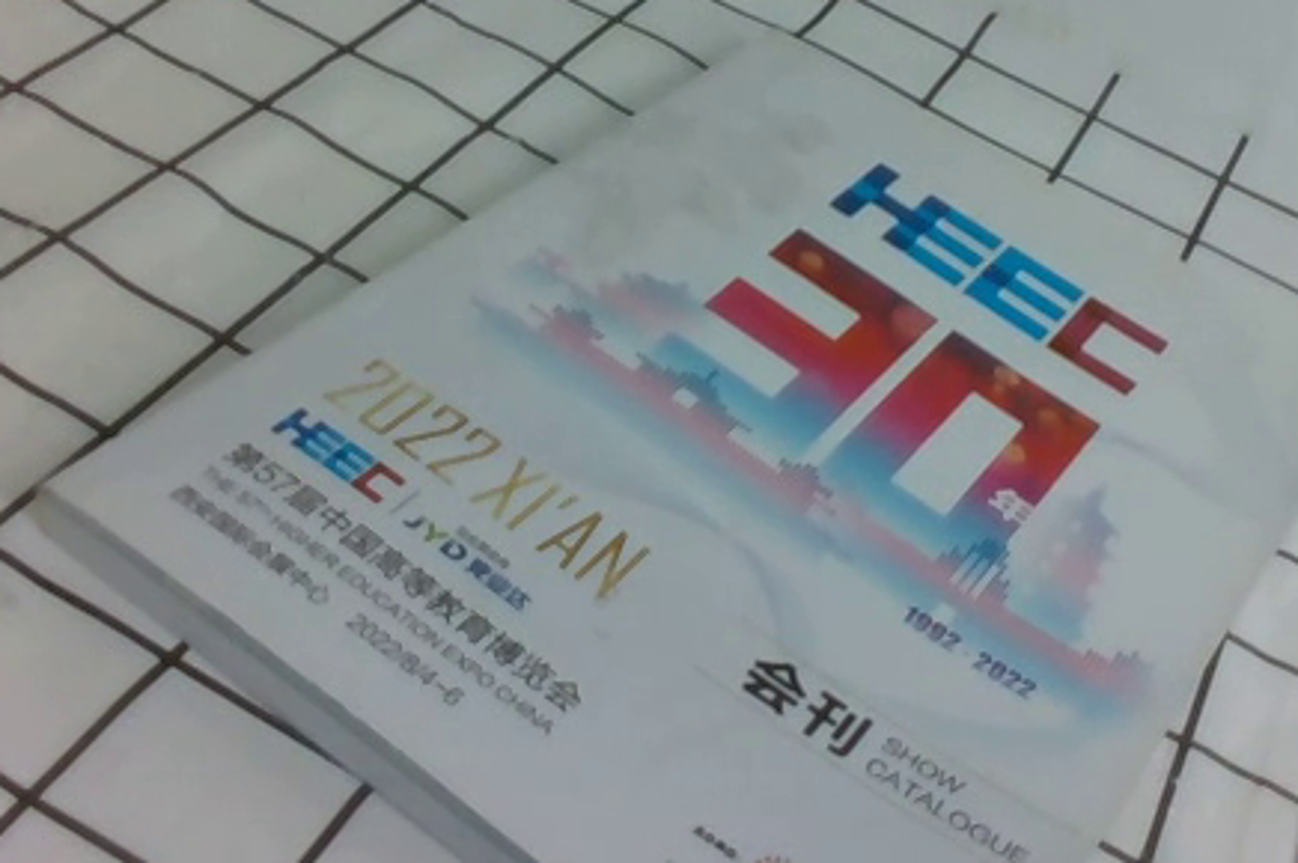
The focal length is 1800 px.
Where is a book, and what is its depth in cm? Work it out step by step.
Location: (751, 525)
Endpoints: (398, 265), (1141, 775)
Size in pixels = sqrt((1141 - 398)^2 + (775 - 265)^2) = 901 px
True size: about 21.3 cm
Distance from the camera = focal length * true size / size in pixels = 1800 * 21.3 / 901 = 42.6 cm
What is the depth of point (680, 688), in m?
0.376
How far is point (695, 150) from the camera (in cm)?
52.1
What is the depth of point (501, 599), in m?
0.380
